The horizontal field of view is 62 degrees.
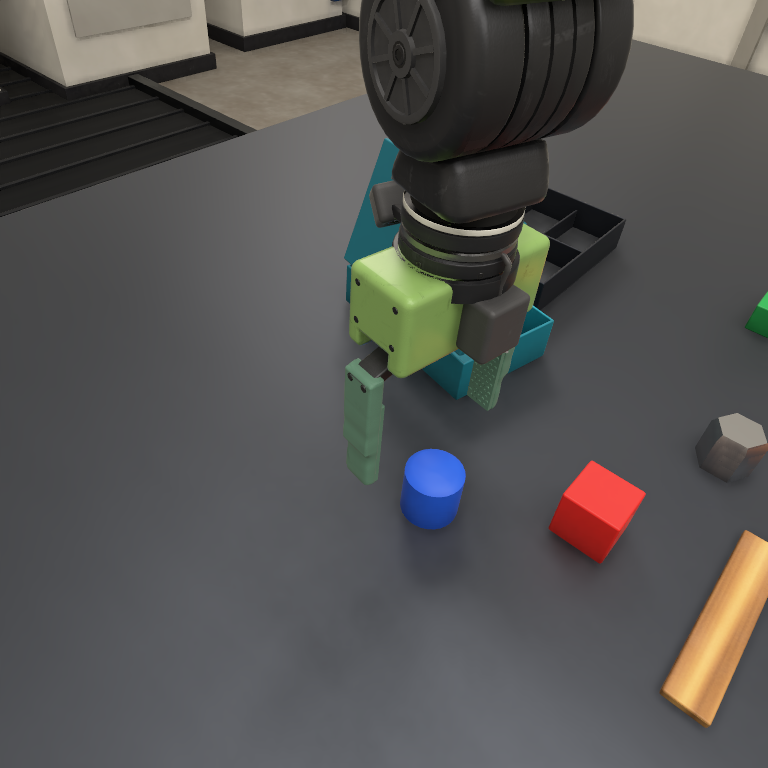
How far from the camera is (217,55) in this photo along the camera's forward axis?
375.6 centimetres

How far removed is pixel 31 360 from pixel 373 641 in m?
0.449

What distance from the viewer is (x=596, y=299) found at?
0.792m

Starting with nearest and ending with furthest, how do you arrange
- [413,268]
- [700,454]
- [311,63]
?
[413,268]
[700,454]
[311,63]

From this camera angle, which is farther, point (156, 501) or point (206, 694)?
point (156, 501)

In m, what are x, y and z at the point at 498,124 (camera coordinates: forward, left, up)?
(0.253, -0.046, 0.104)

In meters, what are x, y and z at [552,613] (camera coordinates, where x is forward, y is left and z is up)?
(0.484, -0.129, -0.175)

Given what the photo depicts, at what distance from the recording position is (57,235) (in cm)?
81.4

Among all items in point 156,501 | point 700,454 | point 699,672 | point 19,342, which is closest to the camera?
point 699,672

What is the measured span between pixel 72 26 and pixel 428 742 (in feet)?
11.401

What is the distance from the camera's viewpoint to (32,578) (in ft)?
1.563

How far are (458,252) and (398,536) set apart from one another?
0.938 feet

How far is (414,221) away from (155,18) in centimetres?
356.6

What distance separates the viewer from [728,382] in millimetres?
694

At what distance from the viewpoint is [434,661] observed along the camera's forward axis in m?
0.452

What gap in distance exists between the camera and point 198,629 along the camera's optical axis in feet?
1.499

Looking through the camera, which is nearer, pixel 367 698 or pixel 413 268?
pixel 413 268

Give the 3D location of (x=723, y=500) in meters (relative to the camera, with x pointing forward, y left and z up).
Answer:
(0.575, -0.308, -0.106)

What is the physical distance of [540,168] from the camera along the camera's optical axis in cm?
30.4

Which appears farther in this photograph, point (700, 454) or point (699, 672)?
point (700, 454)

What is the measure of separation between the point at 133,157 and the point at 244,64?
1.363 m

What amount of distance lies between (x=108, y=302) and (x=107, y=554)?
335 mm

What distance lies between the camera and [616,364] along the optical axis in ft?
2.307
